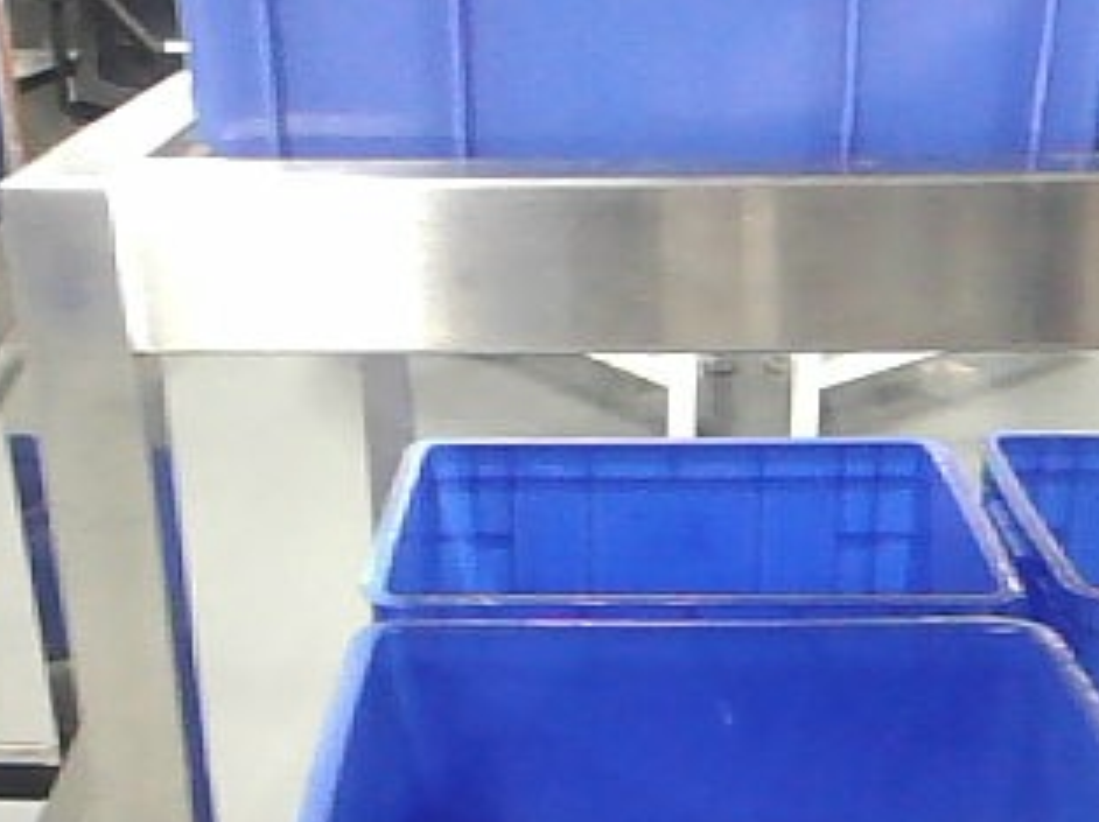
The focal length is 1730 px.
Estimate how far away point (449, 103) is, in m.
0.604
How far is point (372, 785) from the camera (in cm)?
96.3
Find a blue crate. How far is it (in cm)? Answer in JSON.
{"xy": [498, 529], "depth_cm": 138.9}
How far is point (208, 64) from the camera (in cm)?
60.9
